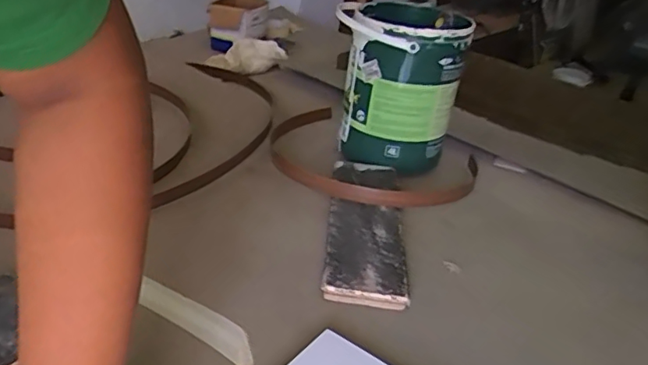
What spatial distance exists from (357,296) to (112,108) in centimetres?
34.6

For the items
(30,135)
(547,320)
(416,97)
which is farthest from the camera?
(416,97)

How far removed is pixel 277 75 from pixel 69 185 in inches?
35.97

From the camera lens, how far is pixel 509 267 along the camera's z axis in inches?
26.91

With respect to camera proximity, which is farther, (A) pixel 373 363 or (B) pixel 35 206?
(A) pixel 373 363

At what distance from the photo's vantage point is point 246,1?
137.0 centimetres

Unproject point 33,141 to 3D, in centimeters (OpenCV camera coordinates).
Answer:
(-17.3, -2.5, 32.3)

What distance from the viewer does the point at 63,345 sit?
316mm

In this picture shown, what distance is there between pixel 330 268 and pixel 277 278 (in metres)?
0.061

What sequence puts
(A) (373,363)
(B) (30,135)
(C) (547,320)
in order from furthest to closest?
(C) (547,320) → (A) (373,363) → (B) (30,135)

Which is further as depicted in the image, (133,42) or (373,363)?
(373,363)

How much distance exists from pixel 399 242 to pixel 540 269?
0.168 meters

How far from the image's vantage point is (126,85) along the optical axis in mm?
336

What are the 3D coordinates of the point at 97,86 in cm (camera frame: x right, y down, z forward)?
(-13.3, -5.6, 32.3)

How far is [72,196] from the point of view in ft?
1.060

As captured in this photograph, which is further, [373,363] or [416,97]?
[416,97]

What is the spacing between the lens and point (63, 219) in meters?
0.323

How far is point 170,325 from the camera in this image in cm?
53.8

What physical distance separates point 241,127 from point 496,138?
0.475 meters

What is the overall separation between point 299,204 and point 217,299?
189 millimetres

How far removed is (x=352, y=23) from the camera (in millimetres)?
805

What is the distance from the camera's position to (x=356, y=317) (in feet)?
1.870

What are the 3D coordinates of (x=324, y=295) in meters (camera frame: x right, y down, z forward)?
(0.000, 0.121, 0.592)
